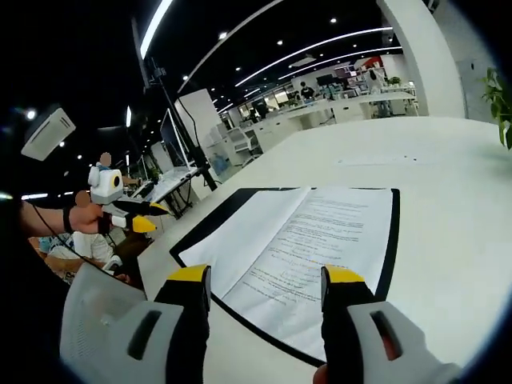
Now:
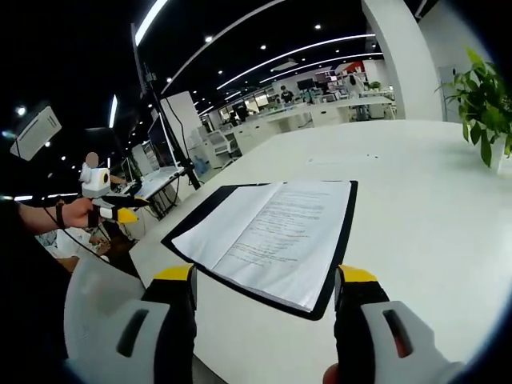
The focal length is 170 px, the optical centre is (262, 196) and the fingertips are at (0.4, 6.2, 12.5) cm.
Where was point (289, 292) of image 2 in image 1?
[316, 346]
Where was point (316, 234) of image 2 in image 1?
[355, 263]
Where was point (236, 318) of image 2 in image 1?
[250, 363]
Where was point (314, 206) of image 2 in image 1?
[352, 223]
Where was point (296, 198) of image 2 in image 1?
[328, 211]
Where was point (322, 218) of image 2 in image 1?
[362, 240]
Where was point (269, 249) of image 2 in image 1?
[294, 280]
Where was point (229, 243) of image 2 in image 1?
[244, 266]
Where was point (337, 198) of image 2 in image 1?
[378, 211]
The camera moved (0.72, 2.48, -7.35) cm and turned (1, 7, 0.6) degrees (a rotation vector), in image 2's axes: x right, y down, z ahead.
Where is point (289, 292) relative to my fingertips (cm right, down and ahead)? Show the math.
In image 1: (316, 346)
Lens distortion: too large to triangulate
Depth by eye ~ 18.7 cm
Right of the camera ~ 3.4 cm
Down from the camera ~ 12.1 cm
From the fingertips = (right, down, depth) - fingertips = (3.4, 12.1, 18.7) - (0.4, 6.2, 12.5) = (3.0, 5.9, 6.2) cm
Between the fingers? no
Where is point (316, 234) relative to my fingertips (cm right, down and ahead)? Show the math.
In image 1: (355, 263)
Lens distortion: too large to triangulate
Depth by eye ~ 26.5 cm
Right of the camera ~ 8.9 cm
Down from the camera ~ 6.4 cm
From the fingertips = (right, down, depth) - fingertips = (8.9, 6.4, 26.5) - (0.4, 6.2, 12.5) = (8.5, 0.2, 14.0) cm
Between the fingers? no
